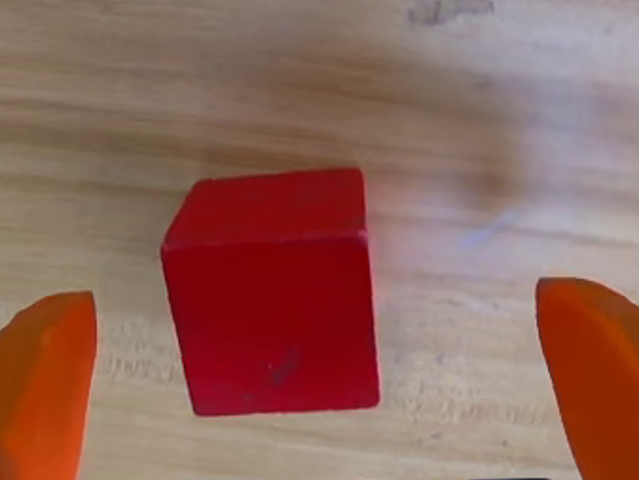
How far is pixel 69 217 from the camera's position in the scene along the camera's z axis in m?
0.183

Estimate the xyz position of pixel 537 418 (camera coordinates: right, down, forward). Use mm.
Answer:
(58, 48, 202)

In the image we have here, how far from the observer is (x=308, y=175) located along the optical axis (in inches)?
6.82

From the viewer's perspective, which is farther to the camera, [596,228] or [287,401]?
[596,228]

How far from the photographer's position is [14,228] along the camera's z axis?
18.5 cm

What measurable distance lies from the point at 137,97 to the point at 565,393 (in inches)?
4.36

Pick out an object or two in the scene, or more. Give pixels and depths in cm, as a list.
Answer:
- red cube [273, 291]: 14.3 cm

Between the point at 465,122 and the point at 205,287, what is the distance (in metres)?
0.071

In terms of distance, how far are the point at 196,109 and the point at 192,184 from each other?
0.060ft

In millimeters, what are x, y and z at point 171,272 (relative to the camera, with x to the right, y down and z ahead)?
(-28, 6, 142)

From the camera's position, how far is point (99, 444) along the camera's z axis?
21.1 centimetres

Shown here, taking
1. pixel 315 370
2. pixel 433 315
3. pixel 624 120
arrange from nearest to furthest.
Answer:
pixel 315 370
pixel 624 120
pixel 433 315

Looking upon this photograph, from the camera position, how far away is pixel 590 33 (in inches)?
6.42

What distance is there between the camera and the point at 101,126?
0.174 meters

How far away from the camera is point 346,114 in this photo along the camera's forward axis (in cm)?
17.1

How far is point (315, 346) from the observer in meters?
0.148

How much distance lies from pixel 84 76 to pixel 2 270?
5.7 cm

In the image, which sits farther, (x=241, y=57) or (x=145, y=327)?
(x=145, y=327)
